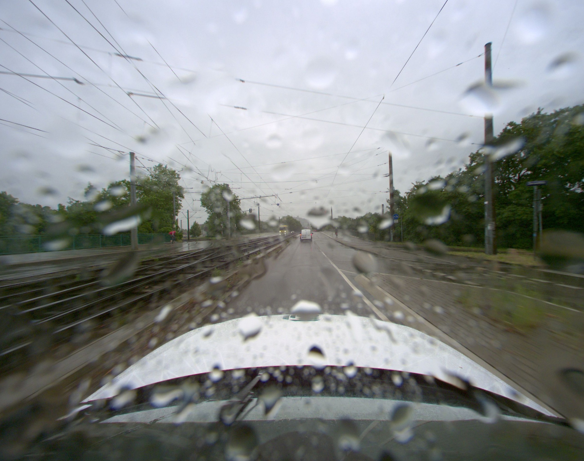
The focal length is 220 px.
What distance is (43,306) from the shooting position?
4902 millimetres

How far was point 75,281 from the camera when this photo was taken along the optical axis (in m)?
6.50

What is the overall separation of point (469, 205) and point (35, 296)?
77.5ft

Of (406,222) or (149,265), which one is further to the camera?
(406,222)

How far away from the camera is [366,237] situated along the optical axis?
108 ft

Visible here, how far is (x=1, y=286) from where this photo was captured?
21.7ft

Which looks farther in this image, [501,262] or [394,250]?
[394,250]

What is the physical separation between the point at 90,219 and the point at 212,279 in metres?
23.1

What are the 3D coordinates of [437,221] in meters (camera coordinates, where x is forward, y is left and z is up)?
(19.81, -13.21, 0.79)

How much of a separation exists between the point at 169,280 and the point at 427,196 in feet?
68.7

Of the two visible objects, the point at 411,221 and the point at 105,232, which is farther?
the point at 105,232

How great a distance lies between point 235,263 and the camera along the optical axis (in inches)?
425

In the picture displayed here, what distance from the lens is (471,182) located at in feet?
69.6

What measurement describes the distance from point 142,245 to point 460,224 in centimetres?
3423

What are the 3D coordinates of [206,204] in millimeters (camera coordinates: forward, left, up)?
(57928, 21795, 6663)

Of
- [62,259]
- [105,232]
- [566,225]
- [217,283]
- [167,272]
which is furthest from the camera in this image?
[105,232]

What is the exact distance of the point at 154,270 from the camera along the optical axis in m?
8.63

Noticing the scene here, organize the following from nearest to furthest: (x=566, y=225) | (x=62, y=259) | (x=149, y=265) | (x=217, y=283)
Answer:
(x=217, y=283) → (x=149, y=265) → (x=62, y=259) → (x=566, y=225)

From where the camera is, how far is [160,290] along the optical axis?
530 centimetres

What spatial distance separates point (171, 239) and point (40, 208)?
56006mm

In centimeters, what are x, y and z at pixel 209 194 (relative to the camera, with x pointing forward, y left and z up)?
(5731, 2081, 908)

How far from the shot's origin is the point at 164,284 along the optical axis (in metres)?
6.72

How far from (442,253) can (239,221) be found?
52740 millimetres
